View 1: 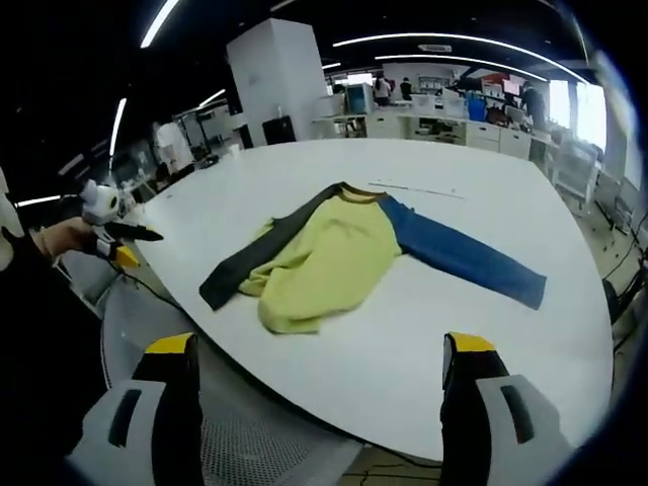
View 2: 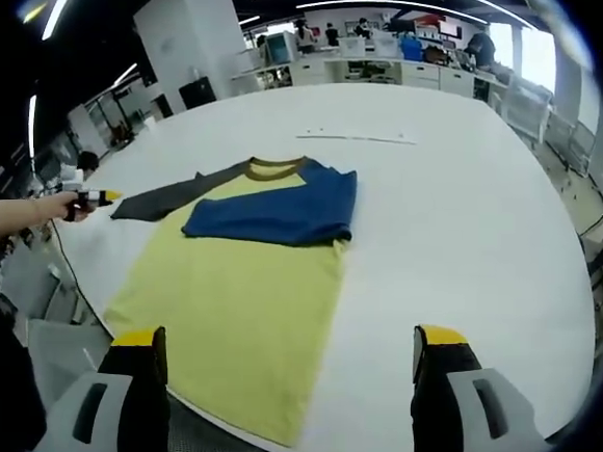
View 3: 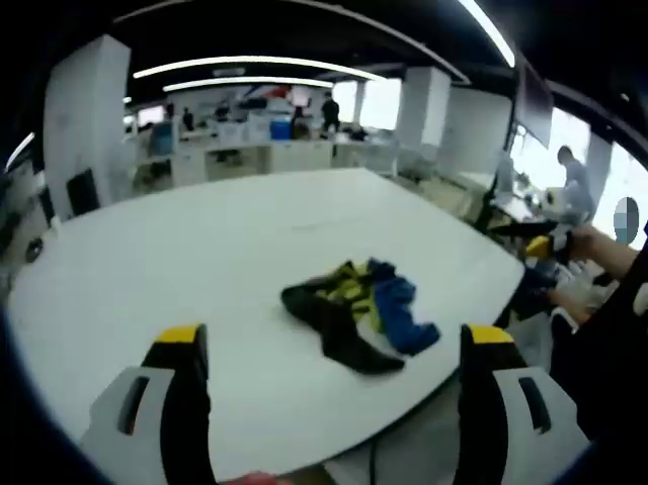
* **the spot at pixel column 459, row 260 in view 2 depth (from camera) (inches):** 9
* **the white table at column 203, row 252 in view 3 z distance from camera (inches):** 21
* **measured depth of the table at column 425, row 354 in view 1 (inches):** 9
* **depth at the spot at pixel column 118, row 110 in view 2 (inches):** 146
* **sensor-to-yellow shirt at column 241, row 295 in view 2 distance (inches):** 10
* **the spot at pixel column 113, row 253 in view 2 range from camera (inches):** 15
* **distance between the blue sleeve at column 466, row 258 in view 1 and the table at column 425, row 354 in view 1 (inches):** 8
